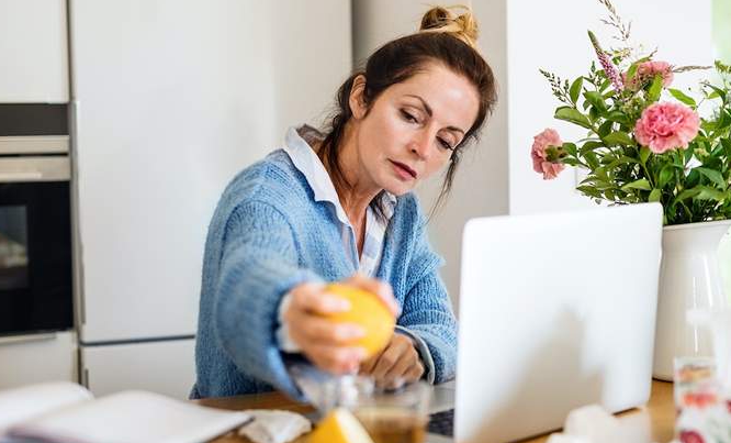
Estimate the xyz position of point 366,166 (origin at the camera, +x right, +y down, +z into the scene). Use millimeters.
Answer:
(1, -92, 1646)

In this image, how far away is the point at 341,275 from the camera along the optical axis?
1568 millimetres

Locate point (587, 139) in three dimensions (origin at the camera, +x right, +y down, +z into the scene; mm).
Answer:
(323, -120, 1434)

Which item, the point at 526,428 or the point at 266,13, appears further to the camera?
the point at 266,13

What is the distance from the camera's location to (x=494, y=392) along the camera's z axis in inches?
38.0

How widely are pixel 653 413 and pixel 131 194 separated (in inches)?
59.8

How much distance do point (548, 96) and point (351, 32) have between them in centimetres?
70

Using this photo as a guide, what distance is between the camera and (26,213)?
2.30 m

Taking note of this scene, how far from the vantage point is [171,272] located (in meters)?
2.38

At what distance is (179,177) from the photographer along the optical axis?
2.38 metres

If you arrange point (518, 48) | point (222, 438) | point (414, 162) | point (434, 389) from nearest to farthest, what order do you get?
point (222, 438)
point (434, 389)
point (414, 162)
point (518, 48)

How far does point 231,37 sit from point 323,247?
3.46ft

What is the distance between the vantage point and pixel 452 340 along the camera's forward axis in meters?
1.53

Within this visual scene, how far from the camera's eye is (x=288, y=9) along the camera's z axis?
2.50 m

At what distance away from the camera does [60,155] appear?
2.32 m

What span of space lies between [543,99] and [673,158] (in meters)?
0.89

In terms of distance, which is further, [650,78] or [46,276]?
[46,276]

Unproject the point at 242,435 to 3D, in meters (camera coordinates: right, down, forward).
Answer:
(-0.12, 0.22, 0.99)

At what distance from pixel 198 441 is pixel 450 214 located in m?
1.56

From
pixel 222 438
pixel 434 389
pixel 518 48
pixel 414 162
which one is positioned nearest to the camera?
pixel 222 438

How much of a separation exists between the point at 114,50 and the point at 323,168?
97 cm

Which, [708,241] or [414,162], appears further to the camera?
[414,162]

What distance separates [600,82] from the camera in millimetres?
1403
